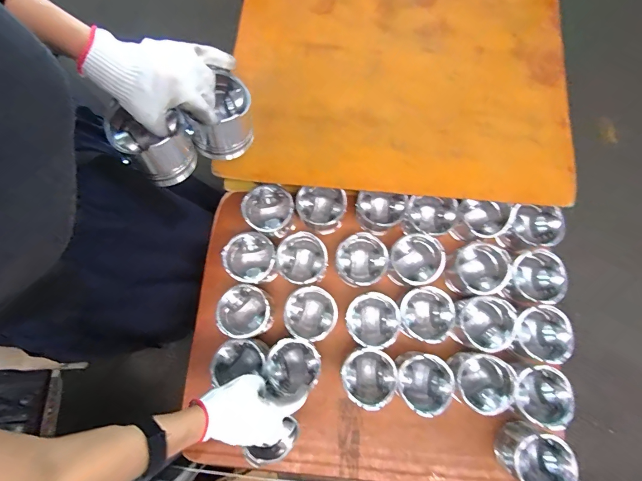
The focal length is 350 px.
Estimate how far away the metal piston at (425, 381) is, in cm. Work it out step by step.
Edge pixels: (425, 353), (425, 417)
Physical span ≈ 11.0 cm
Span in pixels = 417 − 353 = 64 px
Distance = focal length × physical span ÷ span in pixels = 350 × 11.0 ÷ 64 = 60.2 cm
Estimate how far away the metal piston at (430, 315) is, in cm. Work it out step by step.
Edge pixels: (430, 285), (430, 343)
Physical span ≈ 10.3 cm
Span in pixels = 343 − 285 = 58 px
Distance = focal length × physical span ÷ span in pixels = 350 × 10.3 ÷ 58 = 62.2 cm
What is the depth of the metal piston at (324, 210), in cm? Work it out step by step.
Edge pixels: (295, 205), (347, 205)
Physical span ≈ 9.9 cm
Span in pixels = 347 − 295 = 52 px
Distance = focal length × physical span ÷ span in pixels = 350 × 9.9 ÷ 52 = 66.6 cm
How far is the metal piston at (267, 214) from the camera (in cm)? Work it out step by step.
Edge pixels: (240, 209), (294, 209)
Physical span ≈ 10.4 cm
Span in pixels = 294 − 240 = 54 px
Distance = focal length × physical span ÷ span in pixels = 350 × 10.4 ÷ 54 = 67.4 cm
